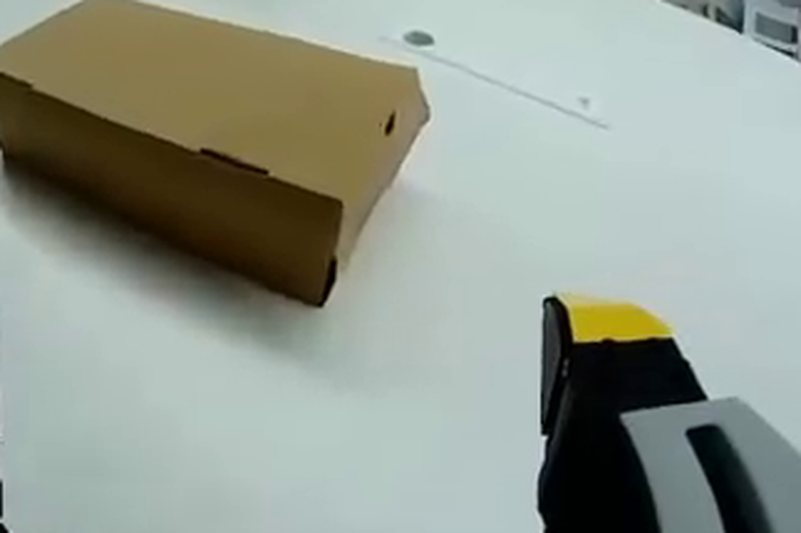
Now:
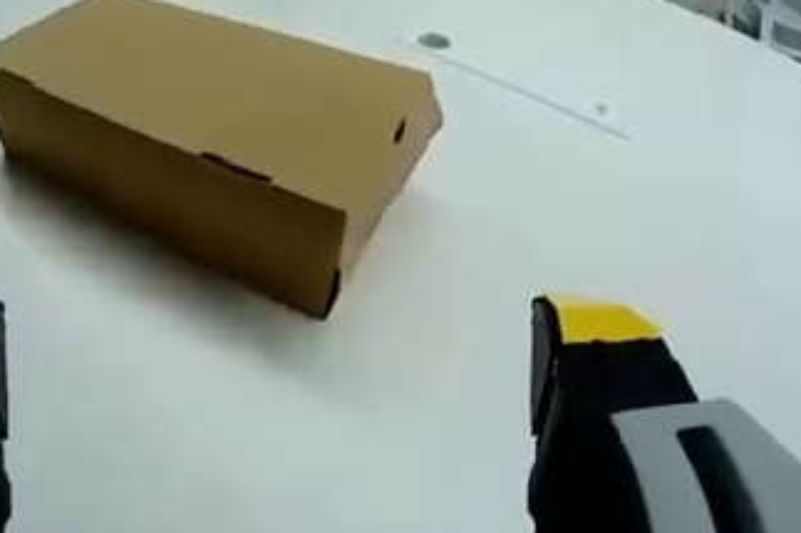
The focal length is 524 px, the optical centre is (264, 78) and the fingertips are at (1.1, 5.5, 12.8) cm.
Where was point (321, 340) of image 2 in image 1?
[319, 329]
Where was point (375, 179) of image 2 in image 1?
[368, 171]
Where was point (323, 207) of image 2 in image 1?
[321, 196]
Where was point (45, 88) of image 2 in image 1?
[43, 90]
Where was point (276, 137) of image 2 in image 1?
[270, 133]
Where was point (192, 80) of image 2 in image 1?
[187, 80]
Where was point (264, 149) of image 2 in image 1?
[259, 145]
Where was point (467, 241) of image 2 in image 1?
[456, 234]
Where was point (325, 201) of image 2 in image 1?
[322, 191]
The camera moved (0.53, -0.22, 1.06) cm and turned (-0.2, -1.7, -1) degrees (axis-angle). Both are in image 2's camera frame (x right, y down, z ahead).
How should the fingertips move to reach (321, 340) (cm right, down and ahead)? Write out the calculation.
Match in image 1: (319, 329)
Lens distortion: too large to triangulate
Depth ~ 26.6 cm
Right of the camera ~ 3.2 cm
Down from the camera ~ 14.7 cm
From the fingertips = (right, down, depth) - fingertips = (3.2, 14.7, 26.6) - (1.1, 5.5, 12.8) = (2.1, 9.2, 13.8) cm
Between the fingers? no
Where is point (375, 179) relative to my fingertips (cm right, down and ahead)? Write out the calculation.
Match in image 1: (368, 171)
Lens distortion: small
Without the rotation = (368, 171) rotated by (0.2, 1.7, 1) degrees = (383, 172)
Disparity in x = 383 - 375 = 8 px, too small to triangulate
Depth ~ 25.1 cm
Right of the camera ~ 5.5 cm
Down from the camera ~ 5.0 cm
From the fingertips = (right, down, depth) - fingertips = (5.5, 5.0, 25.1) - (1.1, 5.5, 12.8) = (4.4, -0.5, 12.3) cm
Between the fingers? no
